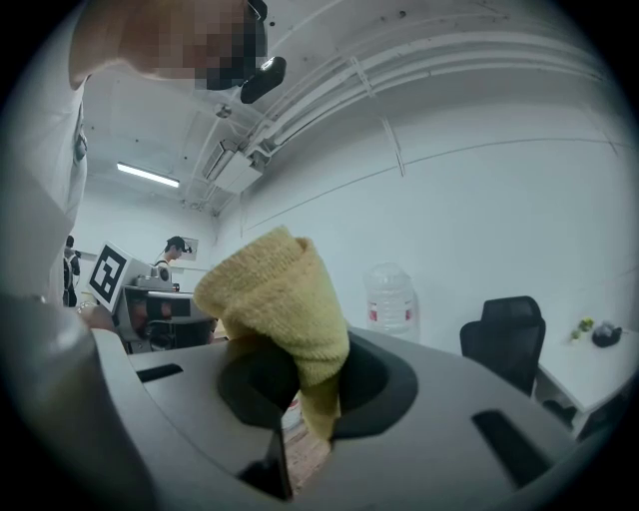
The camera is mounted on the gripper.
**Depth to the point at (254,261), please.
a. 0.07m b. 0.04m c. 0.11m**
a.

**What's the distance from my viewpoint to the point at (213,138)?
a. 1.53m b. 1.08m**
a.

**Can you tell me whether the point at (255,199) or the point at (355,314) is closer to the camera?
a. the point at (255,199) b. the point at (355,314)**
b.

